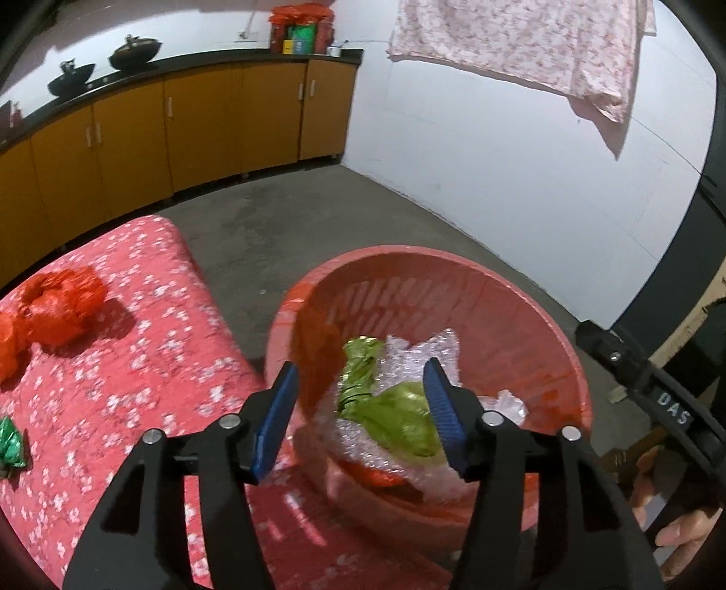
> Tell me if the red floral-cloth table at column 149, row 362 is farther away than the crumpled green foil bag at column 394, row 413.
no
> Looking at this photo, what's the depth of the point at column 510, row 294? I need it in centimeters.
27.2
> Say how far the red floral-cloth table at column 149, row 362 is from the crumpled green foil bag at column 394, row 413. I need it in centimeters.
18.0
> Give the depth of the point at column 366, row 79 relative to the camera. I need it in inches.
52.6
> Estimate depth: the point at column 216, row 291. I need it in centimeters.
85.2
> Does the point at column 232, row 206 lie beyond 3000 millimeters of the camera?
no
